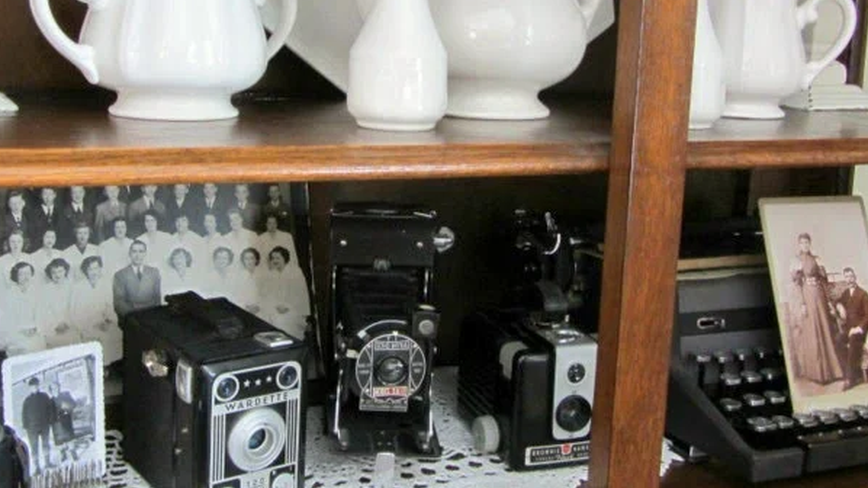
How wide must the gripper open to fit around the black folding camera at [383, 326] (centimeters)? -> In reality, the black folding camera at [383, 326] is 6.9 centimeters wide.
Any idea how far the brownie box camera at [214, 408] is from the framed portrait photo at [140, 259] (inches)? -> A string stretched from the brownie box camera at [214, 408] to the framed portrait photo at [140, 259] would measure 6.7 inches.
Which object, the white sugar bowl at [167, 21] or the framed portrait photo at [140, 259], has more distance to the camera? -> Of the white sugar bowl at [167, 21] and the framed portrait photo at [140, 259], the one sitting further away is the framed portrait photo.
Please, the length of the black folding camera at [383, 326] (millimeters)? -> Taking its longest dimension, the black folding camera at [383, 326] measures about 161 millimeters.
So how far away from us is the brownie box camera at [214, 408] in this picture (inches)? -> The depth of the brownie box camera at [214, 408] is 37.7 inches.
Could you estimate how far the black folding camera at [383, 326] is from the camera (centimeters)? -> From the lens, the black folding camera at [383, 326] is about 103.7 centimeters away.
